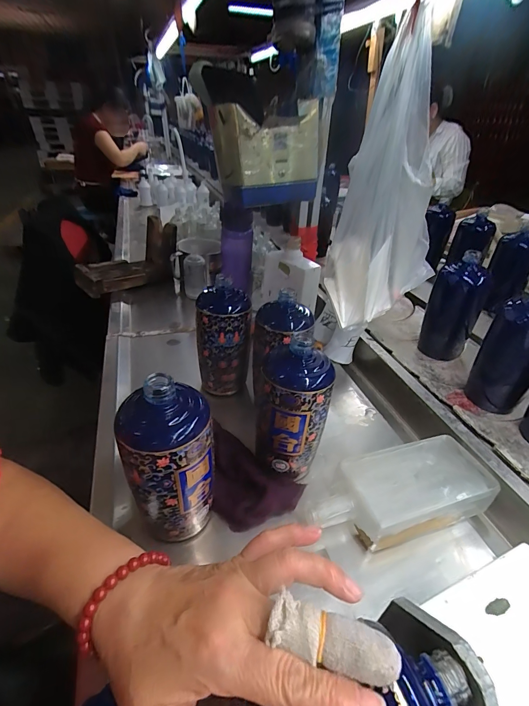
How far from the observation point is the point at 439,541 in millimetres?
399

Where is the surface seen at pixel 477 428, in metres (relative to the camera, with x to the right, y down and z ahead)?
(0.306, 0.108, 0.494)

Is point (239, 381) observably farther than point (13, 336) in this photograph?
No

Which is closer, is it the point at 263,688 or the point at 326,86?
the point at 263,688

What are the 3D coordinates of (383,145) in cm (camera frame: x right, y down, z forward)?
(13.7, -23.9, 39.7)

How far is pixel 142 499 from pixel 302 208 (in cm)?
52.7

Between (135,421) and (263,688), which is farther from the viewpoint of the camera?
(135,421)

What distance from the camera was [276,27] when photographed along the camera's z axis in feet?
1.72

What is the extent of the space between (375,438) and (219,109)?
529 mm

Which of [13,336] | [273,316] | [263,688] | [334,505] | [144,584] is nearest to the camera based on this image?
[263,688]

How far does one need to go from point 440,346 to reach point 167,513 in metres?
0.56

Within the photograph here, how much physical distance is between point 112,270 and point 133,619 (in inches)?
32.51

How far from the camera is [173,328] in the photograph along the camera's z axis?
72.3cm

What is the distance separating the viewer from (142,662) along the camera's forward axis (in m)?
0.18

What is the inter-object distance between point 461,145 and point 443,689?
2244 millimetres

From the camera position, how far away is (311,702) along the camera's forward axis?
160 mm

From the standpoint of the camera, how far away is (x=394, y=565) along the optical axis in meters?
0.37

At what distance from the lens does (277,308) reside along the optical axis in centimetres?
46.9

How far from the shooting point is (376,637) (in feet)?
0.59

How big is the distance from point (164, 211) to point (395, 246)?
1.05m

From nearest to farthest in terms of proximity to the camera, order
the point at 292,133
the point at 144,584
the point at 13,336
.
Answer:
1. the point at 144,584
2. the point at 292,133
3. the point at 13,336

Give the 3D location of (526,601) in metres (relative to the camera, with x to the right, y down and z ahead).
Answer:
(0.228, 0.217, 0.300)

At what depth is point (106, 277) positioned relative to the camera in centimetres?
84.4
